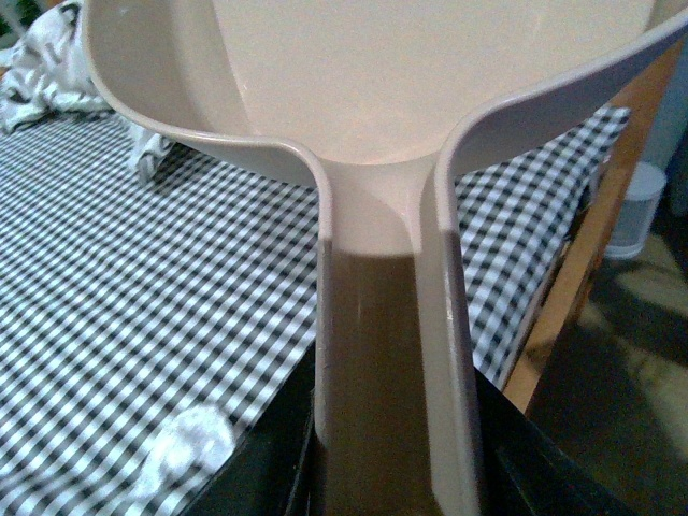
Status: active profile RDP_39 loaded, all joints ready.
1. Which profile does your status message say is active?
The active profile is RDP_39.
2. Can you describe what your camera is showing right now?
A large pale, shiny scoop-like piece fills the top and middle of the view, very close to the camera. Behind it is a surface covered in dark and white checked cloth, with a crumpled white item lying on it and more bunched fabric at the upper left. A wooden edge runs along the right side, with a shadowy floor and a pale container beyond it.
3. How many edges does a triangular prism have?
Nine
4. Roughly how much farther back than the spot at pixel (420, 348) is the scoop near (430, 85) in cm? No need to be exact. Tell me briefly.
Approximately 8 centimeters.
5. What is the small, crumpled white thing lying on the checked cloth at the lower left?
A crumpled white wad, like tissue or cloth
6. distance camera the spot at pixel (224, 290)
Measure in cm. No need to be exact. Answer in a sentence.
It's about 43 centimeters away.
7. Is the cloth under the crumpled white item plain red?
No, it's dark and white checked.
